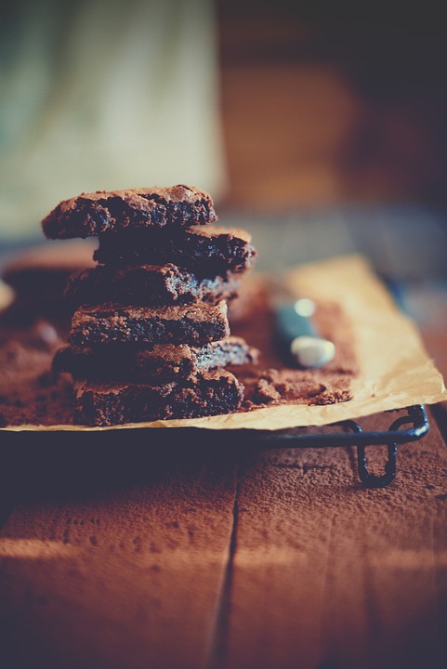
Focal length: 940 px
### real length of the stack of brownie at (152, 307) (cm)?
8.4 cm

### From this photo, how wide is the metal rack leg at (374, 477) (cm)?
1.5 cm

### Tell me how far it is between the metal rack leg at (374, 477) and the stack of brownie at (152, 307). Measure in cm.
10.1 cm

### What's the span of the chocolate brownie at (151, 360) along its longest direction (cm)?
7.6 cm

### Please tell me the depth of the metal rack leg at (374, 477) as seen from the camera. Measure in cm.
33.2 cm

